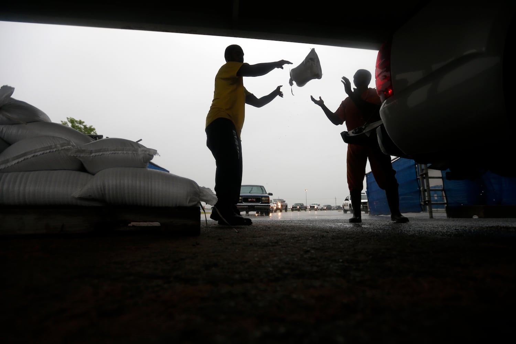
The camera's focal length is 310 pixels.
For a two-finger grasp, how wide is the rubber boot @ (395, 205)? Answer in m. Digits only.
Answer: 0.11
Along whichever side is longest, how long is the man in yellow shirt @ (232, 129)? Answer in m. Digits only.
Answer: 1.64
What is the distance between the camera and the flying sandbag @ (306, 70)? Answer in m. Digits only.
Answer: 3.21
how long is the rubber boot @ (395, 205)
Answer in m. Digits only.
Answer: 0.38
